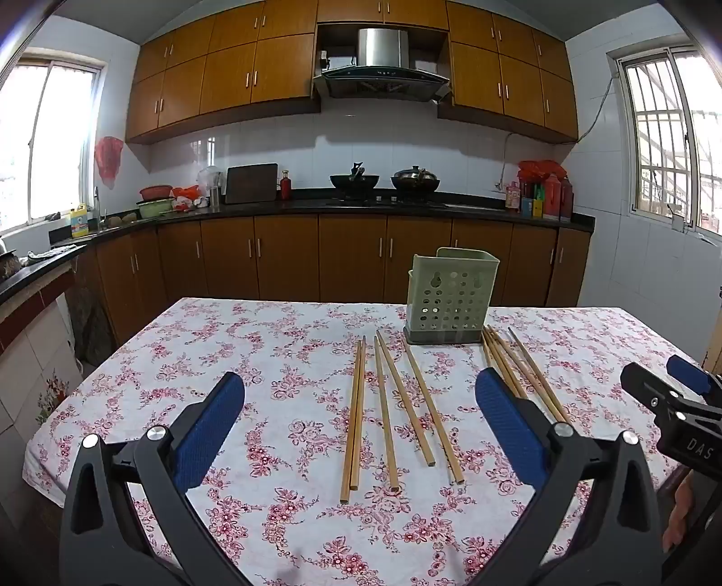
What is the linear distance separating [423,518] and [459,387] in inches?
7.34

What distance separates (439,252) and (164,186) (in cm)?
223.8

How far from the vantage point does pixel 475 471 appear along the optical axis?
0.675ft

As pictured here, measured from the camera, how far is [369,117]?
1769mm

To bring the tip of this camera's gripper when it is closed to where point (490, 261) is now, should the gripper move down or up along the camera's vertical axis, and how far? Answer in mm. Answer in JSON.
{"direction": "up", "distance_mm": 81}

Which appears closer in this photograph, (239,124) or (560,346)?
(560,346)

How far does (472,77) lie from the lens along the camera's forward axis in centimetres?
132.6

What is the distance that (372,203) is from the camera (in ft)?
5.166

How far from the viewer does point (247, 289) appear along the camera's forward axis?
1.629 meters

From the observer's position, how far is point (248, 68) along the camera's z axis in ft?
4.213

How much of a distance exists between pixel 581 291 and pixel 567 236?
480 mm

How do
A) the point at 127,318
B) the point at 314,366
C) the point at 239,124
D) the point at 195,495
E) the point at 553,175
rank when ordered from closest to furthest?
1. the point at 195,495
2. the point at 314,366
3. the point at 127,318
4. the point at 553,175
5. the point at 239,124

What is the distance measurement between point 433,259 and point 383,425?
0.743 ft

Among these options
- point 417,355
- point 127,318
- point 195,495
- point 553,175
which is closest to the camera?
point 195,495

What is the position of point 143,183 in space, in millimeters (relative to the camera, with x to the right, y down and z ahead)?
(-1939, -986, 1787)

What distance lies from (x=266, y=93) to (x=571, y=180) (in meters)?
2.355

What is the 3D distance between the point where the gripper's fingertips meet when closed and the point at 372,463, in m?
0.155

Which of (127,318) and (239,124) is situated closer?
(127,318)

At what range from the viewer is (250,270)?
1.584 meters

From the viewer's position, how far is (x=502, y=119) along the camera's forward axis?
4.982ft

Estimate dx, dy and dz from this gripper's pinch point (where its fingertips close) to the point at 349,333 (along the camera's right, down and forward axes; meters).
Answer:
(-0.017, 0.032, 0.325)

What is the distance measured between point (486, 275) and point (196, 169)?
7.750 feet

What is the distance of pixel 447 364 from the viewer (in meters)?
0.372

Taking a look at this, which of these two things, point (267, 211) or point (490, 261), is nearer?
point (490, 261)

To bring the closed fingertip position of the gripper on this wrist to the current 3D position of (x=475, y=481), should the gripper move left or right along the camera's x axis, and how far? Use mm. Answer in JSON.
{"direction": "right", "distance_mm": 106}

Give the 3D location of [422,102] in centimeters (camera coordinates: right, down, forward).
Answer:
(47.2, -145.2, 171.6)

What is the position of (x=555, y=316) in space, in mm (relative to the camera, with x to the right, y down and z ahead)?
(455, 54, 532)
